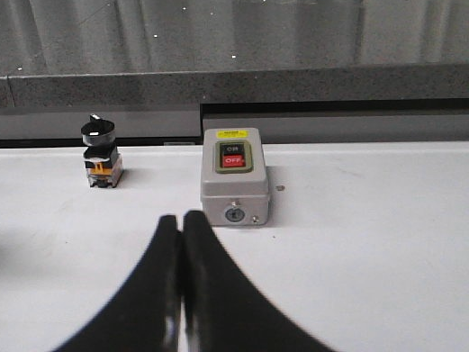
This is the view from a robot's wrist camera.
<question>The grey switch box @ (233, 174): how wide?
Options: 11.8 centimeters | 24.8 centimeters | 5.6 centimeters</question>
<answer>5.6 centimeters</answer>
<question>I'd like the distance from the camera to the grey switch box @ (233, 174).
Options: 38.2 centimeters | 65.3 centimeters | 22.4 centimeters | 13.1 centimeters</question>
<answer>38.2 centimeters</answer>
